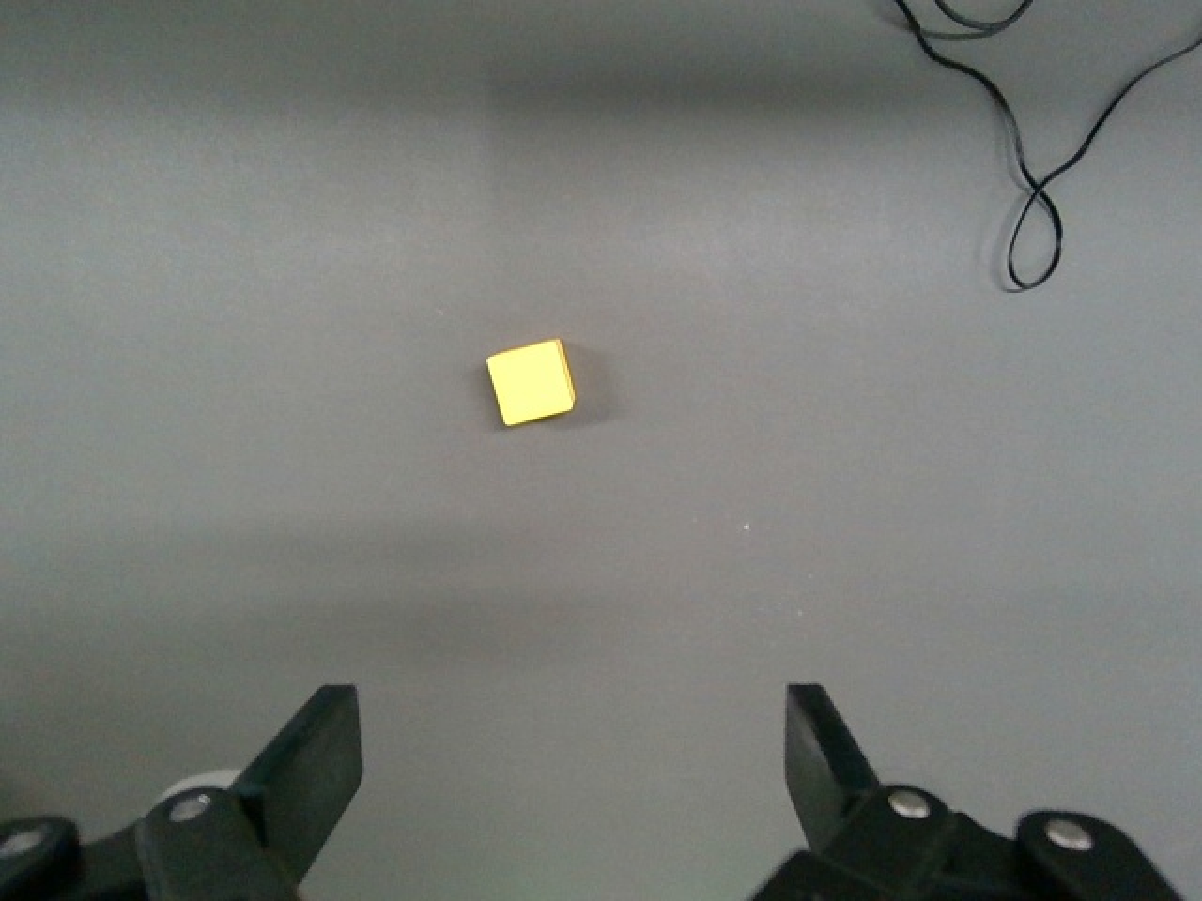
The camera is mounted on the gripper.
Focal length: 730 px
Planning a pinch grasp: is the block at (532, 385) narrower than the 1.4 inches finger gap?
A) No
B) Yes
A) No

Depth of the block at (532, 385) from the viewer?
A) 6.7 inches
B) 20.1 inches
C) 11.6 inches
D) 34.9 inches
B) 20.1 inches

